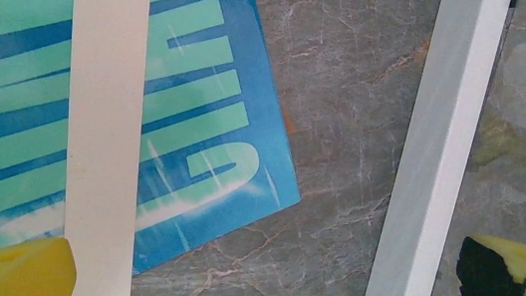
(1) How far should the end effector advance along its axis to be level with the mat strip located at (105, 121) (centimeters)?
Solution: 5.7
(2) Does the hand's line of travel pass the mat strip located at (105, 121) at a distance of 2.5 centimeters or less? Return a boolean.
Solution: false
